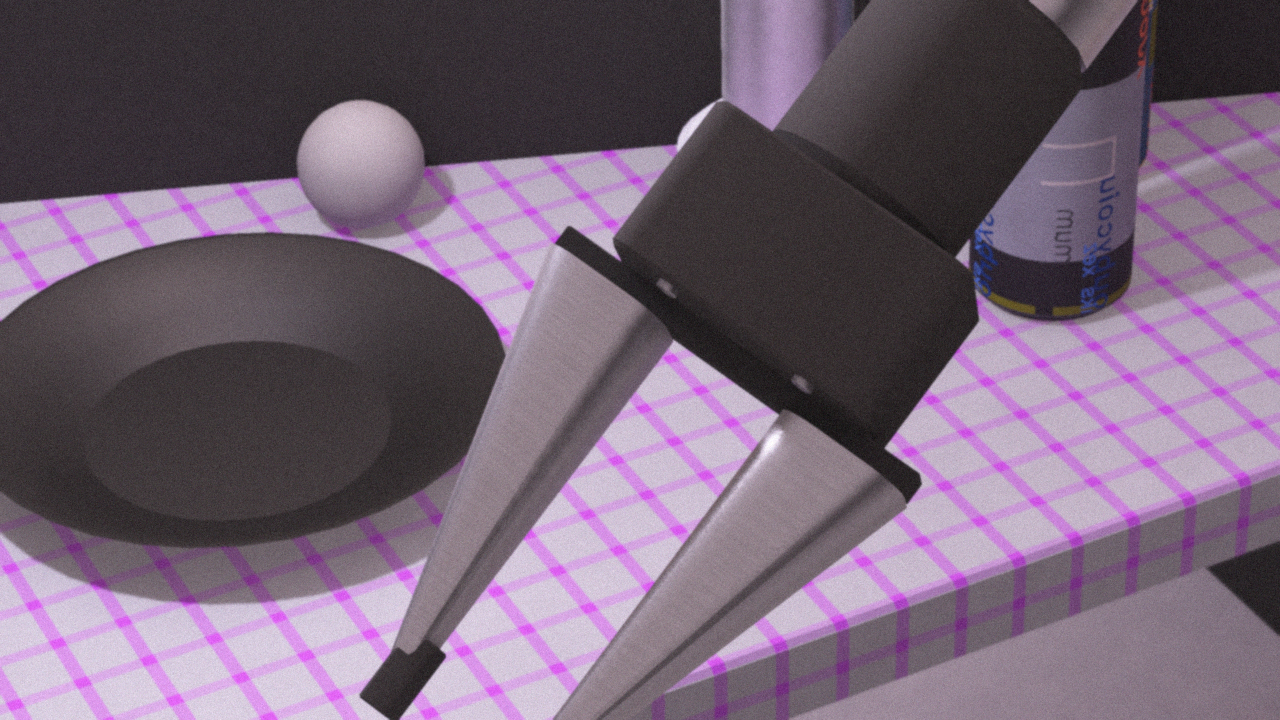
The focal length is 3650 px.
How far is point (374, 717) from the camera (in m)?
1.025
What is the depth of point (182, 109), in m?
1.242
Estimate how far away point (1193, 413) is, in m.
1.137
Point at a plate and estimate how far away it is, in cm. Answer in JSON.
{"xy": [239, 389], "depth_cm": 115.2}
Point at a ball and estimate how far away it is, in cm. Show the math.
Pixel: (360, 164)
Edges: (316, 119), (405, 209)
Size in pixels = √((405 − 316)² + (209 − 119)²) = 127 px
Physical size ≈ 4.2 cm
Depth = focal length × physical size / size in pixels = 3650 × 4.2 / 127 = 120.7 cm
